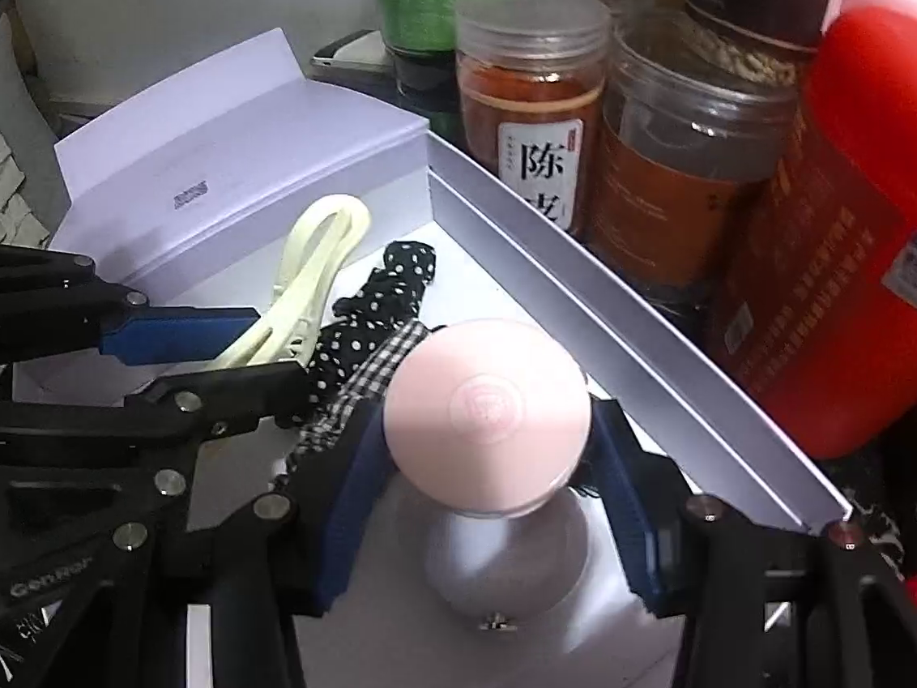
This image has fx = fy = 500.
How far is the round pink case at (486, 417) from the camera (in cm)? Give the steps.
Actual size ~ 4.9 cm
Endpoints: (383, 417), (590, 417)
Apparent size = 590 - 383 = 207 px
Distance from the camera = focal length * actual size / apparent size = 500 * 4.9 / 207 = 11.8 cm
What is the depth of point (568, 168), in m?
0.20
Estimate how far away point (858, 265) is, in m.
0.10
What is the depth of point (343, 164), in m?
0.20
